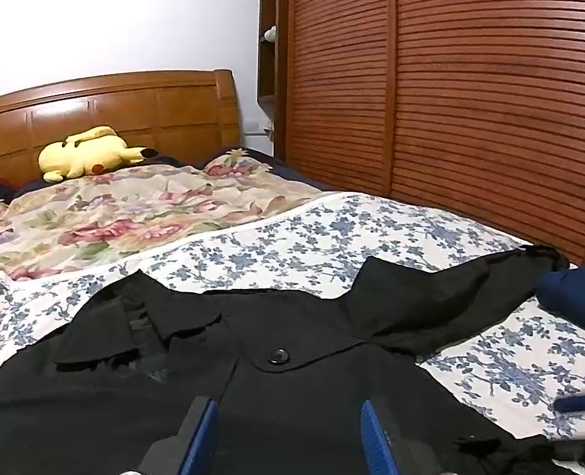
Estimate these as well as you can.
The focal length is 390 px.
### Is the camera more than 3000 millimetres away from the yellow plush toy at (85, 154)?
no

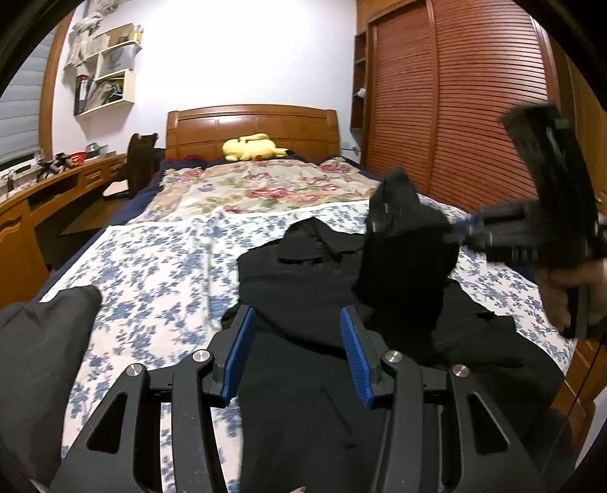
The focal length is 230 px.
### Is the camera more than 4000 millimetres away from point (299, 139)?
no

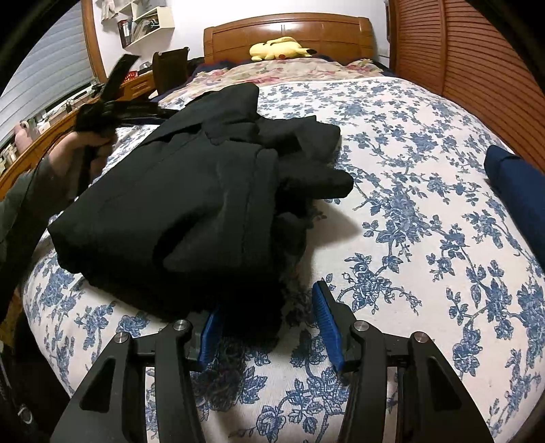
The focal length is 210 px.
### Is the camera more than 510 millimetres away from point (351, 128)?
no

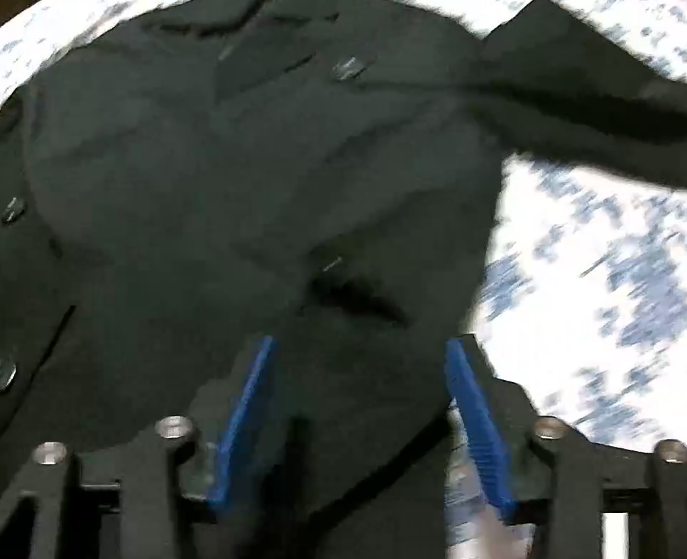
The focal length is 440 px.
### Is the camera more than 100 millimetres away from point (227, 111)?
yes

